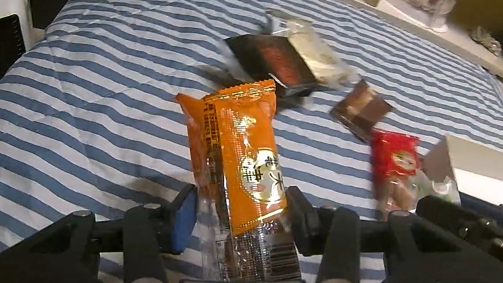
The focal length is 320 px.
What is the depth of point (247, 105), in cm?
15.5
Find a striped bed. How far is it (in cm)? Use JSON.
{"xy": [92, 83], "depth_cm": 27.7}
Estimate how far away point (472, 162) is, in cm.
34.4
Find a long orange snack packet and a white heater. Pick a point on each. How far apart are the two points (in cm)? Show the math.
Long orange snack packet: at (243, 148), depth: about 14.3 cm
White heater: at (4, 10), depth: about 38.2 cm
Difference across the image: about 41.3 cm
Depth difference = 38.2 - 14.3 = 23.9 cm
Total distance = sqrt(difference across the image^2 + depth difference^2) = sqrt(41.3^2 + 23.9^2) = 47.7 cm
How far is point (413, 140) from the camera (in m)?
0.327
